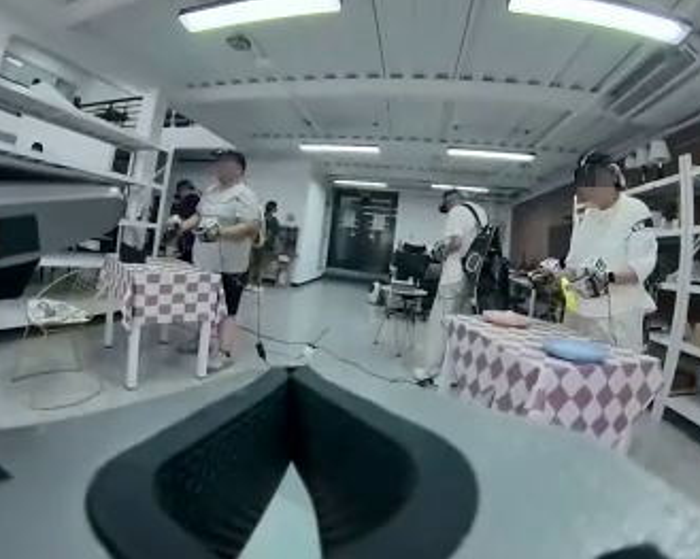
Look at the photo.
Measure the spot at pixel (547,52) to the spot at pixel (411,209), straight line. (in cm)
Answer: 350.7cm.
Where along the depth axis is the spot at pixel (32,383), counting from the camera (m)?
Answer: 1.403m.
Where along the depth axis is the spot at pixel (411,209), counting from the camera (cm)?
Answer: 561.5cm.
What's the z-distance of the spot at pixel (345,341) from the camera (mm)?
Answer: 3598mm.
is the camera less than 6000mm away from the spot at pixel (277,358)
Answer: Yep.
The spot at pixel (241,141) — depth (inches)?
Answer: 198.1in.
